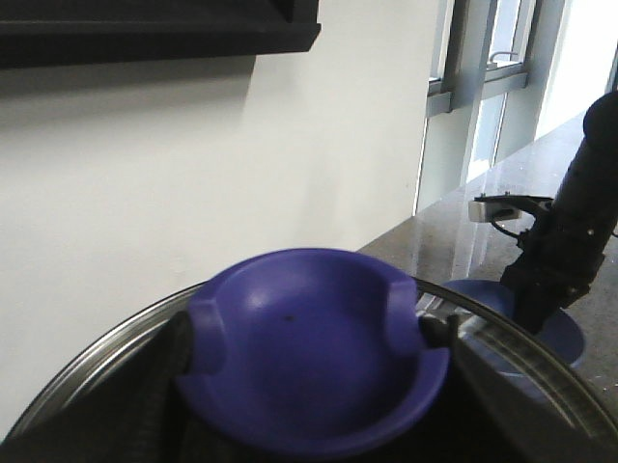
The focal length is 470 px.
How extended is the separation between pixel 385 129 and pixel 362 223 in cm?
13.9

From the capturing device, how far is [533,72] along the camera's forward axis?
6.735ft

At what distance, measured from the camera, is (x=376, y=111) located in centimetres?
63.9

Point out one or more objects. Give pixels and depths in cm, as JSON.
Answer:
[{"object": "blue lid knob", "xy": [314, 352], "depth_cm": 11.4}]

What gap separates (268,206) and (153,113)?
179 millimetres

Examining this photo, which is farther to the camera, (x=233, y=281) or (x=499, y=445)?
(x=233, y=281)

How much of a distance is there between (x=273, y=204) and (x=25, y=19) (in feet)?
1.047

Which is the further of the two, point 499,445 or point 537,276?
point 537,276

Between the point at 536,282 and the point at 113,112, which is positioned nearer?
the point at 113,112

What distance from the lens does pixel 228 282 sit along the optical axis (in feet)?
0.409

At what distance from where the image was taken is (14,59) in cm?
24.1

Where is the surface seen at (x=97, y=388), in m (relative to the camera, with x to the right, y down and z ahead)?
(-0.034, 0.028, 0.077)

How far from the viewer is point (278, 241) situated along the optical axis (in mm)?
554

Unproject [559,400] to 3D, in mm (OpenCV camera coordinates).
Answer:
(77, 58, 147)

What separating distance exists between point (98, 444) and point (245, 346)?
0.172ft

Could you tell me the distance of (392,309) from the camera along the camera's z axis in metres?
0.118

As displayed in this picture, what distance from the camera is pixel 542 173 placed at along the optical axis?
1059 mm

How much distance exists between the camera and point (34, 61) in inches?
9.84
